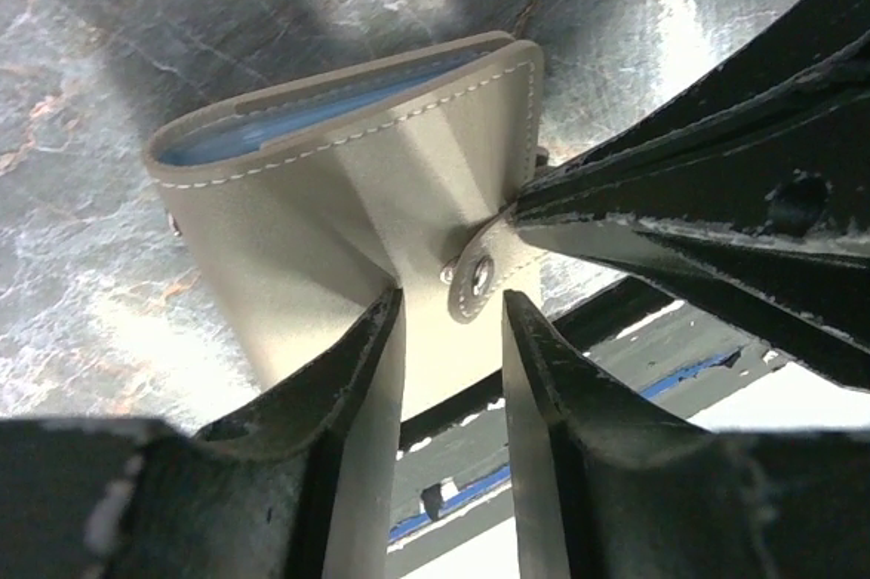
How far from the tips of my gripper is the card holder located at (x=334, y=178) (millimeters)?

47 mm

